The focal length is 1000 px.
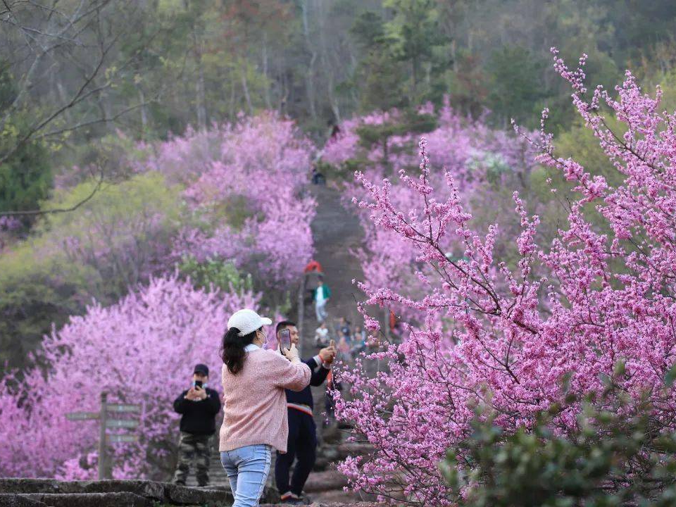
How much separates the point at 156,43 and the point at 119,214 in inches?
210

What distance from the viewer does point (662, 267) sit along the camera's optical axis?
6.81 meters

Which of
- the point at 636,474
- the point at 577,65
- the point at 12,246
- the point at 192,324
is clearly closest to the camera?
the point at 636,474

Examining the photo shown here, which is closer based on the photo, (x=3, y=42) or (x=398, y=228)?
(x=398, y=228)

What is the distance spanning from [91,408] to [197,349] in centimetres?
243

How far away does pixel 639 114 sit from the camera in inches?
303

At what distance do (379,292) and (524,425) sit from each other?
1285mm

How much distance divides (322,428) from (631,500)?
1462 centimetres

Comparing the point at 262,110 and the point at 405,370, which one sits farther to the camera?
the point at 262,110

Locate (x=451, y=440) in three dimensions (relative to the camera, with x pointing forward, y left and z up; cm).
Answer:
(661, -75, -123)

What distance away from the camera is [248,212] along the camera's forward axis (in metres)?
38.0

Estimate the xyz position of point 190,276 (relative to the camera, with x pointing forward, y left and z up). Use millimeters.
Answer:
(30408, 4468, -693)

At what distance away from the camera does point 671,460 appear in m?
4.10

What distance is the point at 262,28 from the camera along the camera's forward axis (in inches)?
2113

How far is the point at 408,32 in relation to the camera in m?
43.6

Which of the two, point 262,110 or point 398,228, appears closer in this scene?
point 398,228

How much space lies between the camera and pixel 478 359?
6596mm

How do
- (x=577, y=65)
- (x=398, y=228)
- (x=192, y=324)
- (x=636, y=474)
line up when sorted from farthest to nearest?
(x=577, y=65), (x=192, y=324), (x=398, y=228), (x=636, y=474)

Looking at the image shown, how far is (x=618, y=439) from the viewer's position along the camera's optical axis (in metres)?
3.83

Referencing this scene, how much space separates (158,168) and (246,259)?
11936 mm

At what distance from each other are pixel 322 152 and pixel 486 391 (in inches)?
1757

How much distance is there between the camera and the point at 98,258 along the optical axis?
3110 cm

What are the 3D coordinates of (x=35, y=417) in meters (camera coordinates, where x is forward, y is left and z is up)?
(23.86, 7.18, -3.90)
